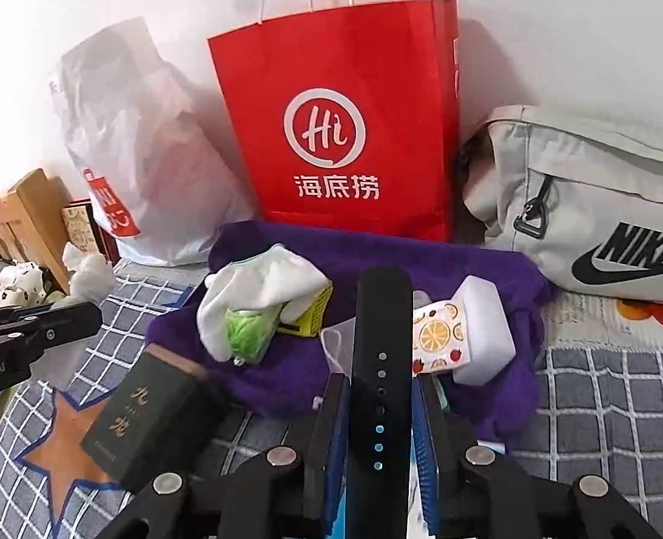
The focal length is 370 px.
The distance between the lens and the surface at (655, 388) is 23cm.
Between the surface at (390, 73) and the surface at (497, 201), the more distant from the lens is the surface at (497, 201).
The surface at (270, 505) has a depth from the camera of 6cm.
